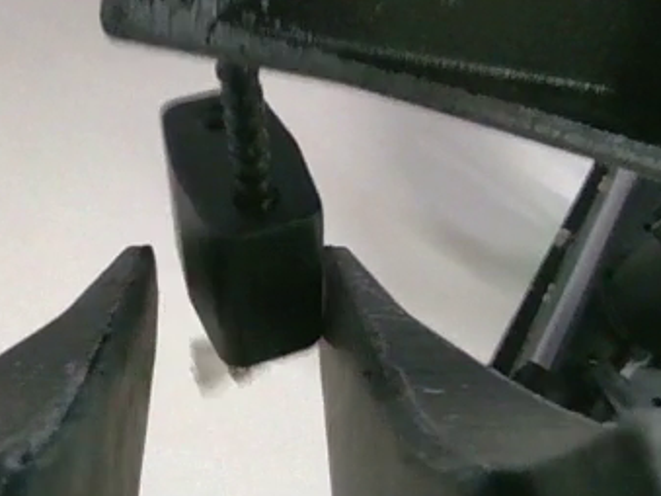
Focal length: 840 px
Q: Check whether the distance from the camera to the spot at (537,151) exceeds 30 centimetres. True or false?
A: True.
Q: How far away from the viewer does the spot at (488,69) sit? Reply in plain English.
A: The depth is 9.9 centimetres.
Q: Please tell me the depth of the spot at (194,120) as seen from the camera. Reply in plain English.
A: It's roughly 12.5 centimetres from the lens.
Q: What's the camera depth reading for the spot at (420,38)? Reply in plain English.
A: Roughly 9.5 centimetres from the viewpoint.
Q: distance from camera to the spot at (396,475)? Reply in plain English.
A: I'd estimate 8.0 centimetres.
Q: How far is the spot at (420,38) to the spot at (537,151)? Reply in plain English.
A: Approximately 46.3 centimetres.
